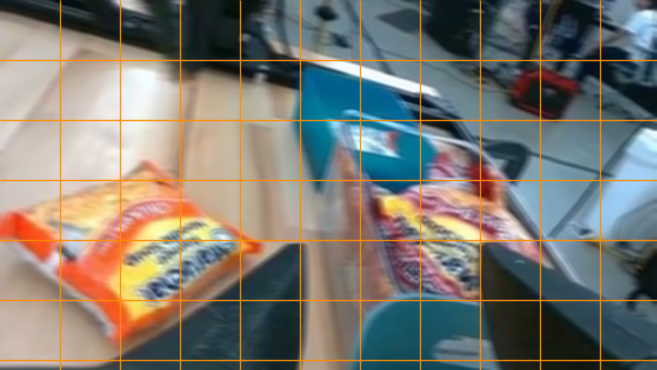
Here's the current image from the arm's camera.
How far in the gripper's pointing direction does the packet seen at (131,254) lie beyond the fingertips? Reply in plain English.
To be level with the packet seen at (131,254), the gripper must still advance 17.4 cm.
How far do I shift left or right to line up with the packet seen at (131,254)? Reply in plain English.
The side-to-side move that centers the gripper on the packet seen at (131,254) is 14.6 cm left.
